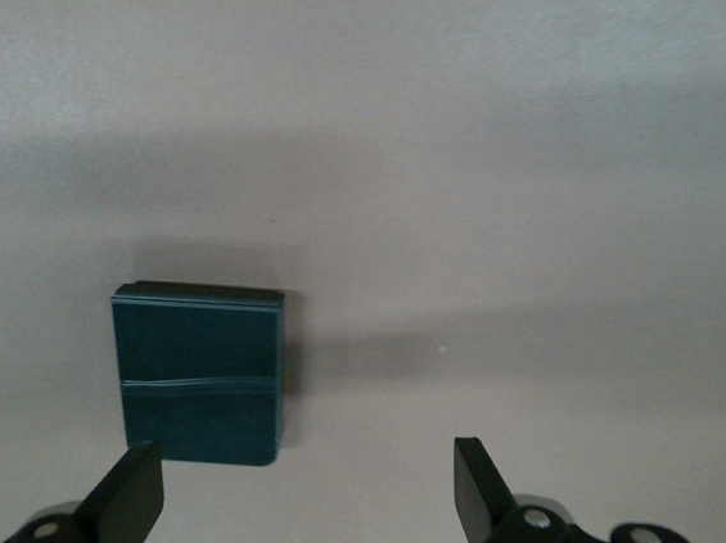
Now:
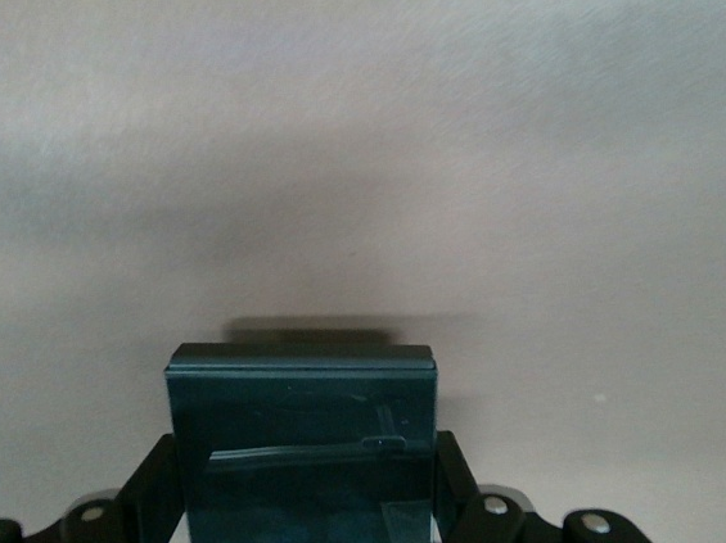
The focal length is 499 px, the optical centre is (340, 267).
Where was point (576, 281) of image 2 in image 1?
[429, 260]
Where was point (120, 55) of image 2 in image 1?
[121, 60]
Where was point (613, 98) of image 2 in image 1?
[459, 133]
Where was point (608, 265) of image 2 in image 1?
[452, 250]
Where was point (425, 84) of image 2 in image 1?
[331, 107]
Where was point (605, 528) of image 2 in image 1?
on the gripper
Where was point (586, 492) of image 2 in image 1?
[431, 420]
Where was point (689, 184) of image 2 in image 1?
[509, 199]
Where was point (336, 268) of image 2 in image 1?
[259, 230]
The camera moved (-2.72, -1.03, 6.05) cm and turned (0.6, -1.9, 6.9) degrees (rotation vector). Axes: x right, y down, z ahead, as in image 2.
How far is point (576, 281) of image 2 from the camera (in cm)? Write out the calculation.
Same point in image 1: (429, 260)
Lens distortion: small
Corrected for the turn = (429, 260) rotated by (-0.6, 1.9, -6.9) degrees = (445, 253)
Shift in x = 445 - 576 = -131 px
Pixels from centre = 445 - 340 = 105 px
Depth = (focal length · move right - pixels from centre · move ahead) / shift = (499 · (-2.72) - 105 · 6.05) / (-131) = (-1357.28 - 635.25) / (-131) = -1992.53 / (-131) = 15.2 cm
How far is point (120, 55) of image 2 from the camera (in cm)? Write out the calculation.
Same point in image 1: (121, 60)
Lens distortion: small
Corrected for the turn = (121, 60) rotated by (-0.6, 1.9, -6.9) degrees = (119, 95)
Shift in y = 95 - 55 = 40 px
Pixels from centre = 95 - 267 = -172 px
Depth = (focal length · move down - pixels from centre · move ahead) / shift = (499 · (-1.03) - (-172) · 6.05) / 40 = (-513.97 - (-1040.6)) / 40 = 526.63 / 40 = 13.2 cm
